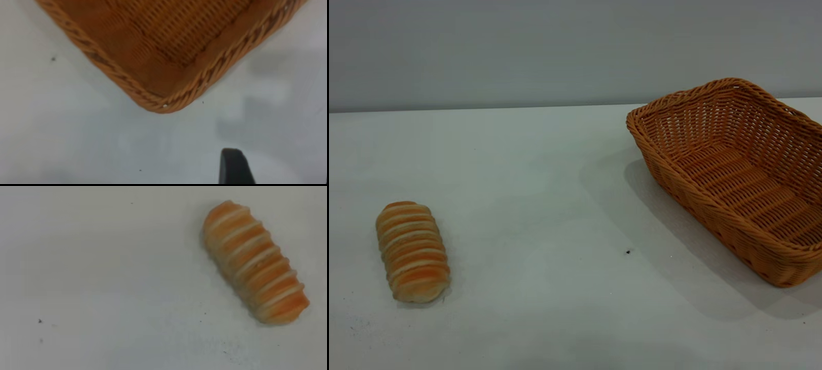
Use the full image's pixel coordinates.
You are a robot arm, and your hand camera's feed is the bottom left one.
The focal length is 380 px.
the bread at 256,261 real-world length = 0.145 metres
object width the bread at 256,261 = 0.064 metres
the bread at 256,261 range from camera = 0.389 metres
